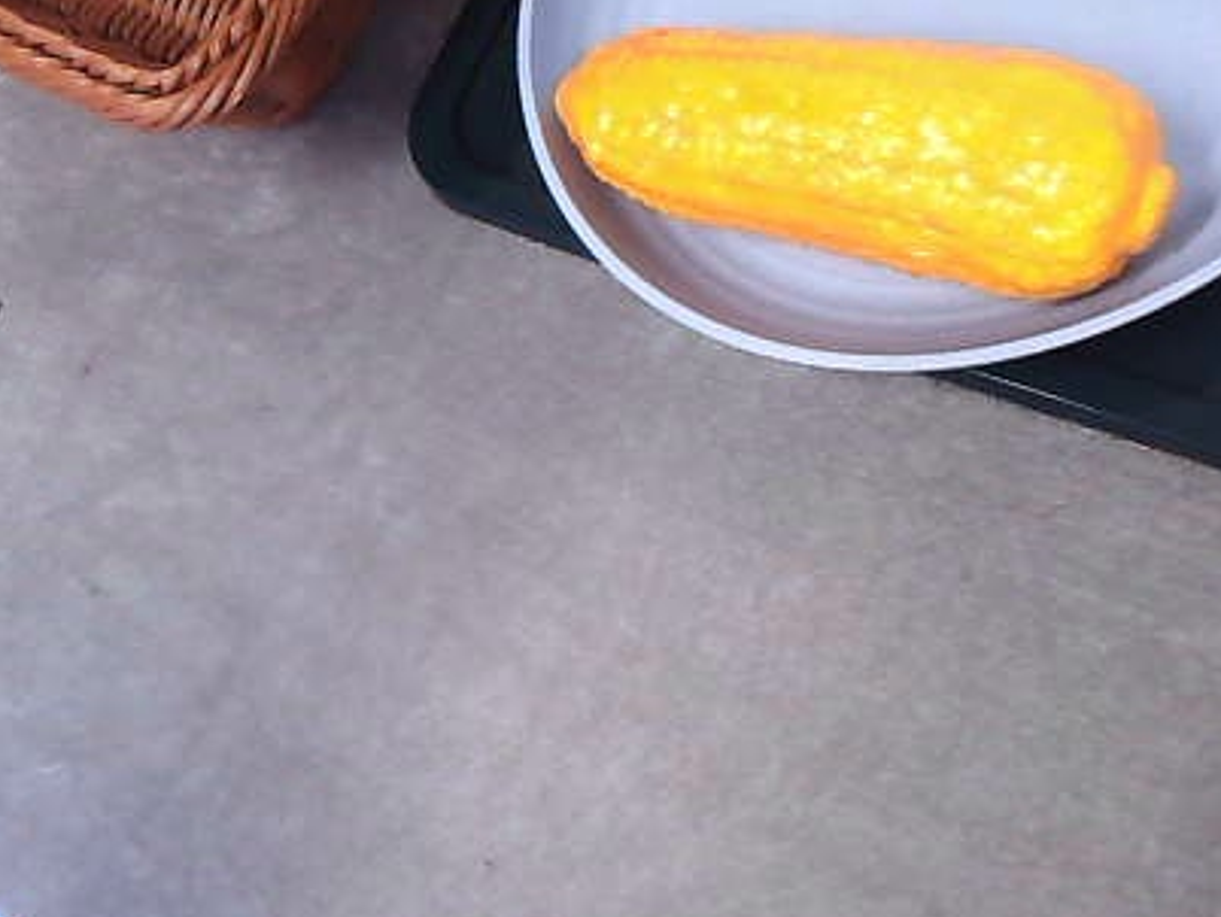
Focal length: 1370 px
I need to know which is nearer the camera, the corn or the basket. Answer: corn
What's your best estimate of how long the corn is? Answer in centimetres. Leave out the unit. Answer: 13.4
Calculate the distance from the basket at (159, 22) to the corn at (1009, 174). Answer in centimetres. Leave out the unit. Answer: 26.6
